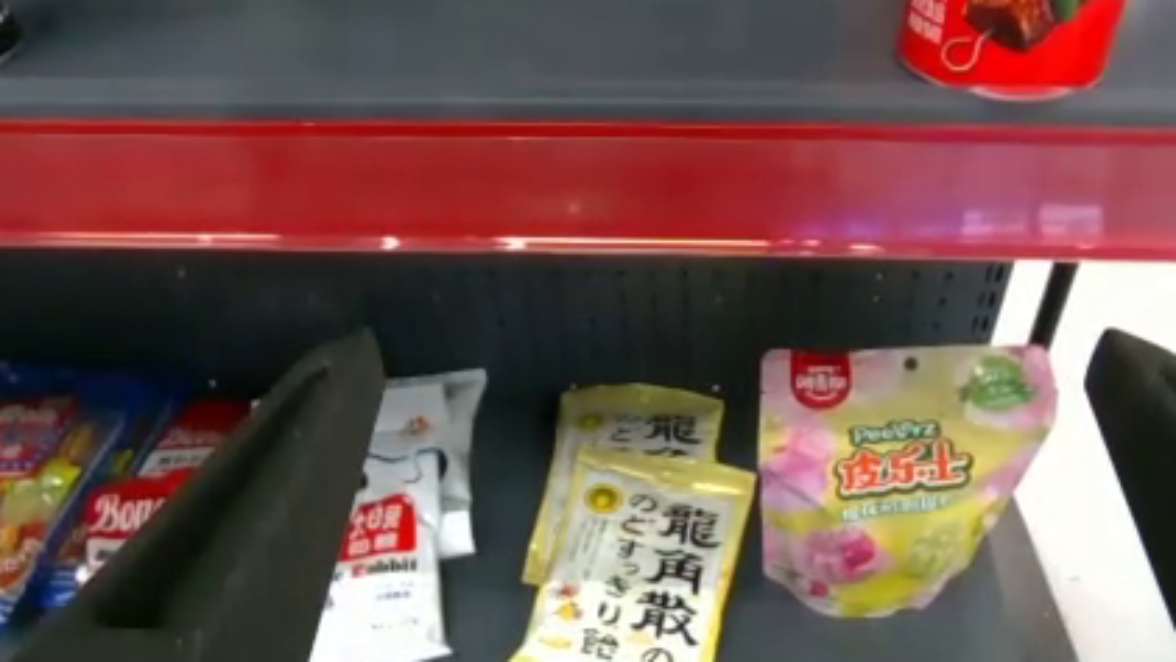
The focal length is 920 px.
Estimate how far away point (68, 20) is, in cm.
33.5
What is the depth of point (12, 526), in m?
0.662
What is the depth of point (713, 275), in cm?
71.5
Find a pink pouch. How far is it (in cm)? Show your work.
Pixel: (900, 479)
Edges: (761, 485), (1021, 477)
Span in the image = sqrt((1021 - 761)^2 + (485 - 477)^2) = 260 px
Actual span: about 15.9 cm
Distance from the camera = focal length * actual span / span in the image = 920 * 15.9 / 260 = 56.3 cm
